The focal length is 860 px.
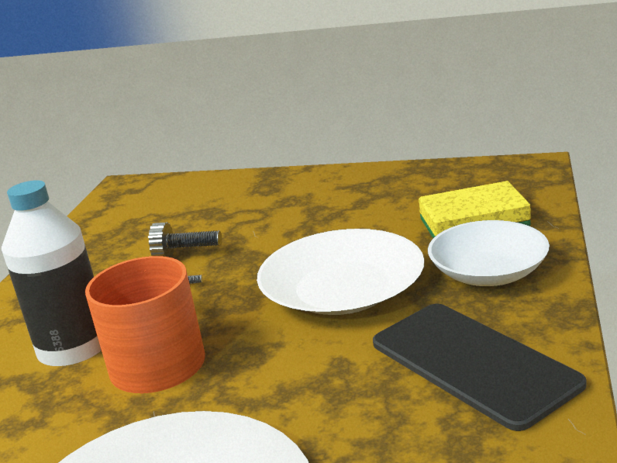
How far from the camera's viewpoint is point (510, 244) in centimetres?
79.1

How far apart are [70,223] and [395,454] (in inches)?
12.82

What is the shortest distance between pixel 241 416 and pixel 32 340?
0.744 ft

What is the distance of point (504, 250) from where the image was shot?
0.791 m

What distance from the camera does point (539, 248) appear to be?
2.492 ft

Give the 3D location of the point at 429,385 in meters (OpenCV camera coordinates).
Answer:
(0.089, 0.114, 0.635)

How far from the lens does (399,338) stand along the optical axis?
68.1 cm

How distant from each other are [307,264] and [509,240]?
18.9cm

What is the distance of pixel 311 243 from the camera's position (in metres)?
0.828

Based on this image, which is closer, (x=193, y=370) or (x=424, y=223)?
(x=193, y=370)

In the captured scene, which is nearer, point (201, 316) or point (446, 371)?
point (446, 371)

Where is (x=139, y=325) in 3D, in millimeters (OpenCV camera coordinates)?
(-127, 71, 648)

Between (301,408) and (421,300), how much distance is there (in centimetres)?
16.7

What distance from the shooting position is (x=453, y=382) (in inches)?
24.44

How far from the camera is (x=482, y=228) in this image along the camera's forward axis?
0.804 meters

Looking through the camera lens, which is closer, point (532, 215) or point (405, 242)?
point (405, 242)

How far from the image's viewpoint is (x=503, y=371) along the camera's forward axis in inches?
24.61
